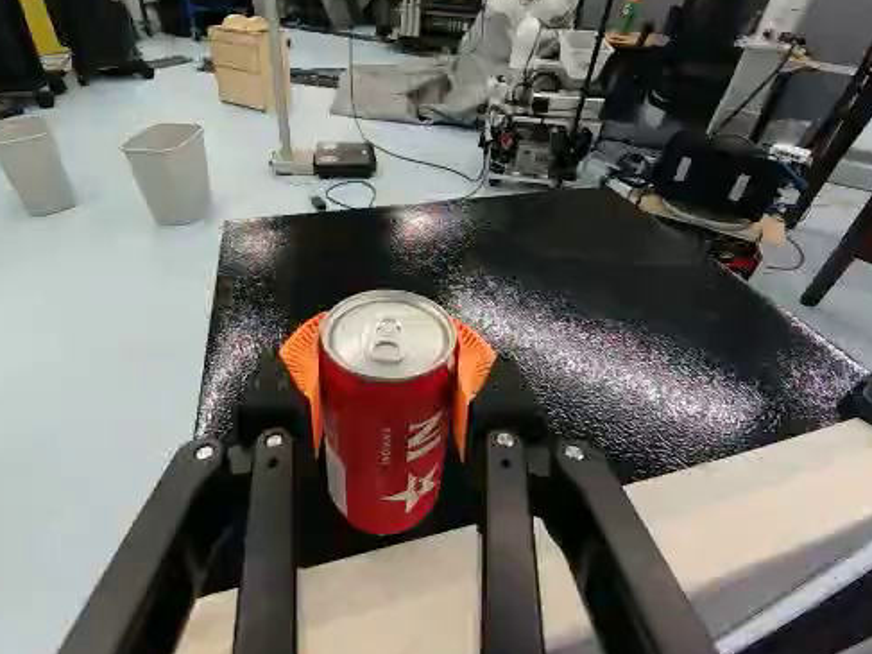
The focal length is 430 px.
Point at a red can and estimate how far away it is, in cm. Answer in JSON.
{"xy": [385, 341], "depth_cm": 17.0}
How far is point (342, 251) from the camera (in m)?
0.419
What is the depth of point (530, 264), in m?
0.404
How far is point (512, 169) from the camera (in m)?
2.346
